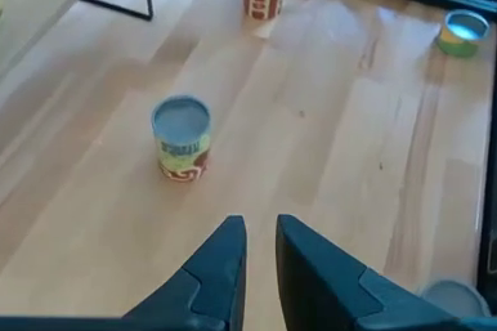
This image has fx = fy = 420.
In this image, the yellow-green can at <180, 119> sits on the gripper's left.
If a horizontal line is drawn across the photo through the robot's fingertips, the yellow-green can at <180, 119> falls above it.
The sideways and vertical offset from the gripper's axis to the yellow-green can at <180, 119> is 5 cm left and 6 cm down.
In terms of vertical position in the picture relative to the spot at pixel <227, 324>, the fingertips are further up.
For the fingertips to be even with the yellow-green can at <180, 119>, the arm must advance 35 cm.
